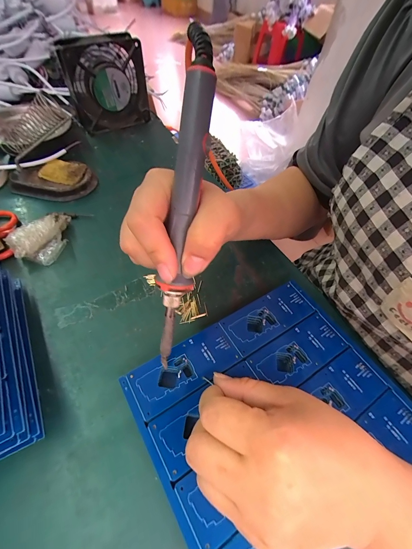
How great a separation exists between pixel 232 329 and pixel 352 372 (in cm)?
10.6

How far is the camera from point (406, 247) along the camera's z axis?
15.9 cm

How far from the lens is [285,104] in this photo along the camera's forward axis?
2.204 m

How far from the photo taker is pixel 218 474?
0.131 m

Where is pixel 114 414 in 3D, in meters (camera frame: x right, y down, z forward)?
(-0.072, 0.110, 0.198)

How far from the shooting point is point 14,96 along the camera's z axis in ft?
1.605

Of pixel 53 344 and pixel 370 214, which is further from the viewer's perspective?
pixel 53 344

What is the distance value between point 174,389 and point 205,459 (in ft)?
0.212

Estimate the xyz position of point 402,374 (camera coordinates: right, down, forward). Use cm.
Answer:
(16.5, 8.4, 21.2)

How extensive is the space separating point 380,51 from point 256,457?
322 mm

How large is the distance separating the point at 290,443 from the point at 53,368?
0.641 ft

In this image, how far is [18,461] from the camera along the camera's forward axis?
6.98 inches

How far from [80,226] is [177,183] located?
0.215 m

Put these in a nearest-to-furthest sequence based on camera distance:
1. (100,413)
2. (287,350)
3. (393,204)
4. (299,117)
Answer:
(393,204)
(100,413)
(287,350)
(299,117)

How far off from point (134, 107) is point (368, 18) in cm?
135.1

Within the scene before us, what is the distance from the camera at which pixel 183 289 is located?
0.558 feet

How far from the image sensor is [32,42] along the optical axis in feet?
1.432

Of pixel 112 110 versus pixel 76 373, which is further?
pixel 112 110

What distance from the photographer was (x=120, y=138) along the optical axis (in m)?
0.451

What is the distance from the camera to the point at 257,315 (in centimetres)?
23.9

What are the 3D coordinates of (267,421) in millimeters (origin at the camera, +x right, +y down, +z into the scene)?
(32, 77, 132)

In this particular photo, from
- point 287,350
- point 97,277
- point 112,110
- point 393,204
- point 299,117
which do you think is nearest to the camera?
point 393,204

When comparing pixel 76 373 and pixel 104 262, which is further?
pixel 104 262
